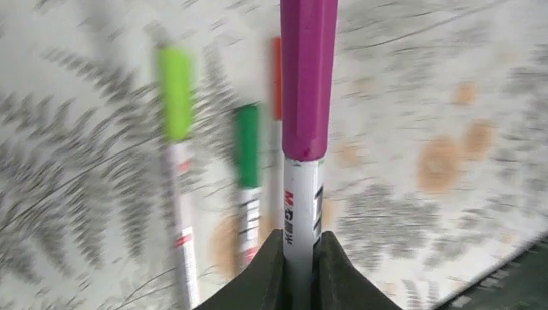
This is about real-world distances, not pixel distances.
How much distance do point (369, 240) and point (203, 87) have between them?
145mm

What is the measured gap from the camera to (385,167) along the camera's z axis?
0.899ft

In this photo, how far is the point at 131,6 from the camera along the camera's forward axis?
0.197 metres

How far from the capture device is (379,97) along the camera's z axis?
0.865 ft

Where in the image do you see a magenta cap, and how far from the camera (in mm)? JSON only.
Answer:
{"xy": [308, 59], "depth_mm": 89}

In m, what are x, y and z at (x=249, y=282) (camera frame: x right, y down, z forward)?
(-0.005, 0.028, 0.095)

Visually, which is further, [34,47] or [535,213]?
[535,213]

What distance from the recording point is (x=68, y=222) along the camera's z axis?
0.198 meters

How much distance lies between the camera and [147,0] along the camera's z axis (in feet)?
0.655

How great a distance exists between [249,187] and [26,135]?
10.0cm

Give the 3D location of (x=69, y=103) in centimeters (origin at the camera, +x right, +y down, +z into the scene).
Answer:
(-8.6, -2.1, 19.2)

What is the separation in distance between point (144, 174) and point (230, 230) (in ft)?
0.178

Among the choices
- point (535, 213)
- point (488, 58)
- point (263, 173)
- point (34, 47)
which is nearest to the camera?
point (34, 47)

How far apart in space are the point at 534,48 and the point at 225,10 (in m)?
0.249

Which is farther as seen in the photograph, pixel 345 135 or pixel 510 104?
pixel 510 104

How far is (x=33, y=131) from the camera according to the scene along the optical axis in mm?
187

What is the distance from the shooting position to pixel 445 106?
289mm

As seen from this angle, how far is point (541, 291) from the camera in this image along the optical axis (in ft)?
1.230
